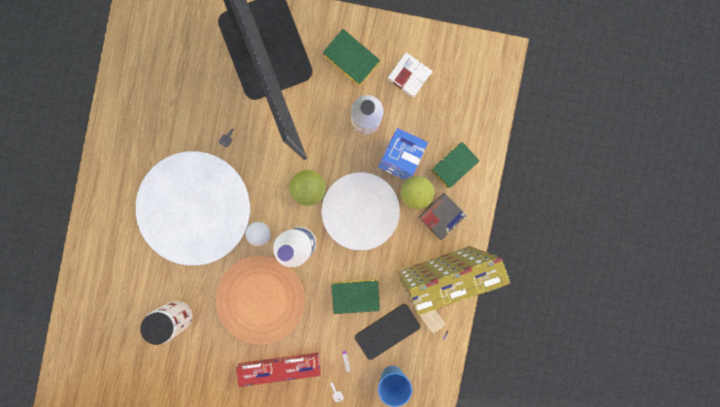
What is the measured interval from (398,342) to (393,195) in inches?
13.74

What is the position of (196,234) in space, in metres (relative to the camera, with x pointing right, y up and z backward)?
(-0.387, -0.072, -1.359)

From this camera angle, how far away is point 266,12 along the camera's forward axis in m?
1.356

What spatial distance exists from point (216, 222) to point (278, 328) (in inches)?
11.48

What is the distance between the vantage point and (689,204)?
2.120 meters

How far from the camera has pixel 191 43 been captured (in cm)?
136.4

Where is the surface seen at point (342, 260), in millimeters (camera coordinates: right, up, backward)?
(-43, -135, -1366)

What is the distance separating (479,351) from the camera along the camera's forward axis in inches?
83.08

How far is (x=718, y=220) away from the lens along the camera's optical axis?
2.121 metres

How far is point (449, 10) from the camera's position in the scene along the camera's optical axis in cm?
211.3

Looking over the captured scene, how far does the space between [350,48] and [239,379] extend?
808 millimetres

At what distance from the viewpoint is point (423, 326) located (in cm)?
136.8

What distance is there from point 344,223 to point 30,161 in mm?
1393

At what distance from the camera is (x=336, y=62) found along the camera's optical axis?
133.6cm

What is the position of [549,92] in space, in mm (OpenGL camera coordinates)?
(694, 406, -2115)

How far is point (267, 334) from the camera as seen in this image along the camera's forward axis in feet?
4.432

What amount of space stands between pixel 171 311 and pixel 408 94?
2.396ft
